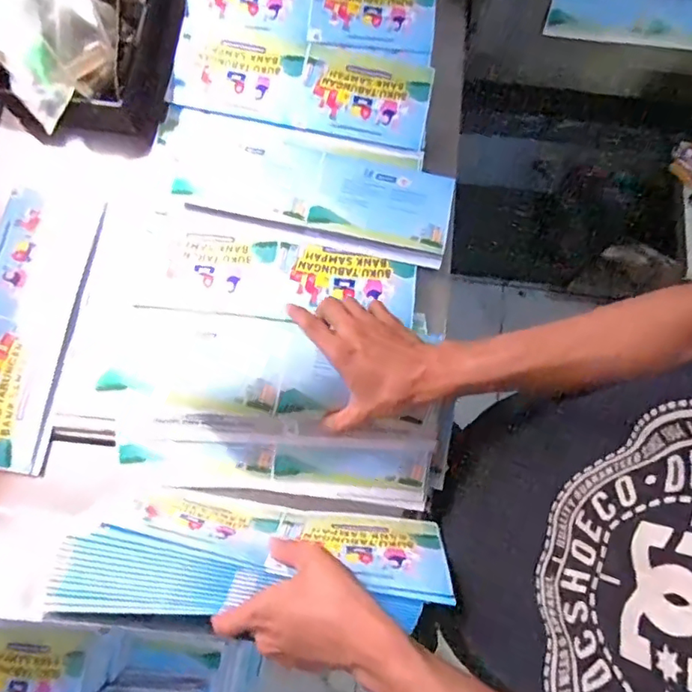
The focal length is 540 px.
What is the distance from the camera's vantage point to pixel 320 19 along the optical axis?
0.68 m

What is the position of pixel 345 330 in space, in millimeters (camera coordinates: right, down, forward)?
(0, -15, 502)

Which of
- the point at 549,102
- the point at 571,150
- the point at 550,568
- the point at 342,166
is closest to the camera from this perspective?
the point at 550,568

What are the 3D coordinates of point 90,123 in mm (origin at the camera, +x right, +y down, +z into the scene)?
(-310, -270, 653)

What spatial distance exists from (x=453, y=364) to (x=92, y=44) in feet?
1.81

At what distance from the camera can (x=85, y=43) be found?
0.62 m

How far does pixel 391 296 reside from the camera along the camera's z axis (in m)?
0.60

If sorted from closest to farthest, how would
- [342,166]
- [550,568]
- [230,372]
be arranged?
[550,568] < [230,372] < [342,166]

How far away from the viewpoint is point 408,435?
1.813 ft

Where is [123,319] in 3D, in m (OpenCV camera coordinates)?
(-0.250, -0.031, 0.614)

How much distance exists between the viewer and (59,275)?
62.8 centimetres

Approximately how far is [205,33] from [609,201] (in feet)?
3.34

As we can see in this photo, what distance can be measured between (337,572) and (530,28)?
91.3 cm

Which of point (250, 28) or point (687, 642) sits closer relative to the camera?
point (687, 642)

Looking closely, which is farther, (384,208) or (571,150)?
(571,150)

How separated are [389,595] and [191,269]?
15.32 inches

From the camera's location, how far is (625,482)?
338 millimetres

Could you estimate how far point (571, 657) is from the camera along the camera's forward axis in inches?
13.00

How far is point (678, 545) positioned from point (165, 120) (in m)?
0.65

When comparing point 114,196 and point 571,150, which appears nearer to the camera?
point 114,196

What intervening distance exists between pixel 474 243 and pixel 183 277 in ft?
3.38

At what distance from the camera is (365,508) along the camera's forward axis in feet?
1.90

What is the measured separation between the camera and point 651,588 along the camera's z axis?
28.8 cm
